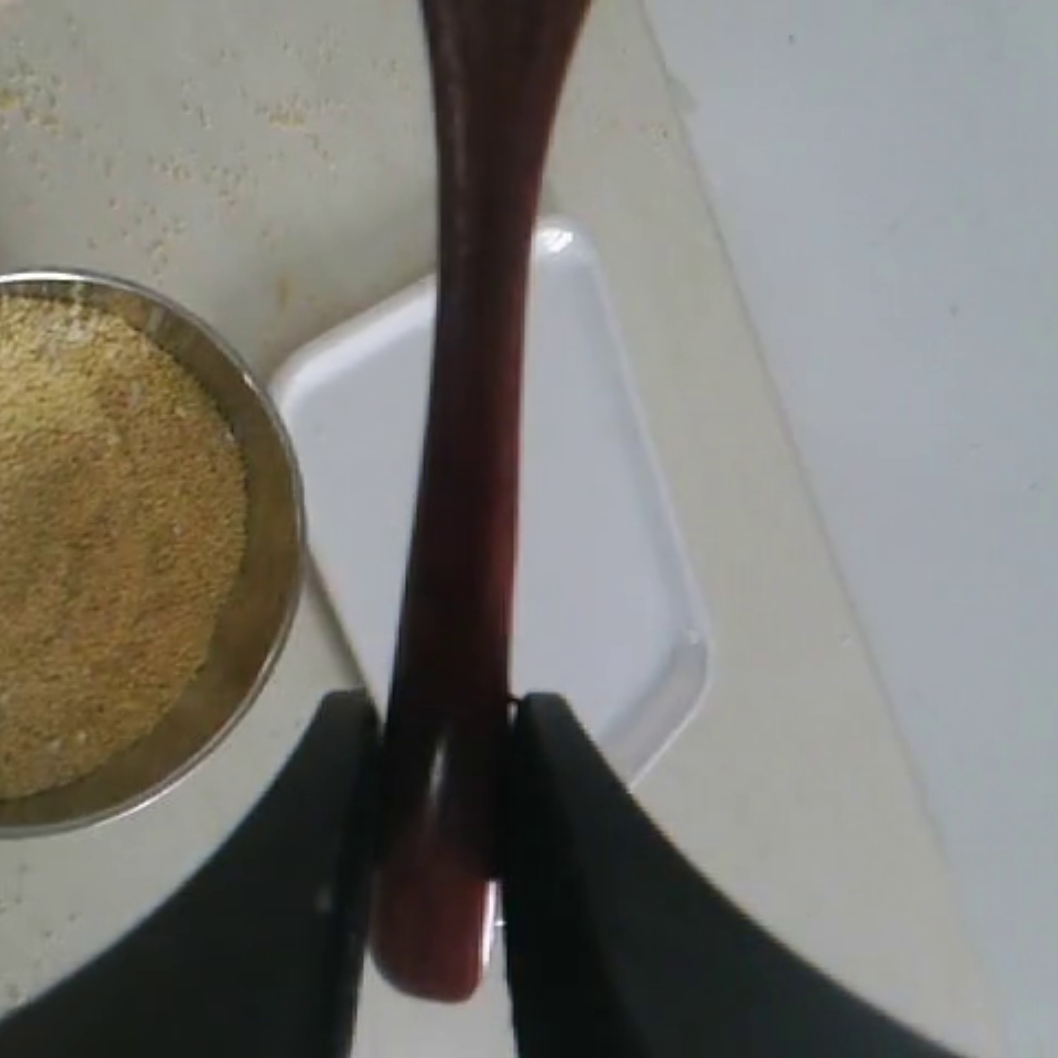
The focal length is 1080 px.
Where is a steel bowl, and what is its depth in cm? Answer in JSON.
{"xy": [256, 618], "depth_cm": 31.6}
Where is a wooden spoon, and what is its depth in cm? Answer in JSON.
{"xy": [501, 54], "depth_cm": 10.8}
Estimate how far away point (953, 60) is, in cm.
45.1
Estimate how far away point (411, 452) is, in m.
0.426
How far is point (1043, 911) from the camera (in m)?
0.748
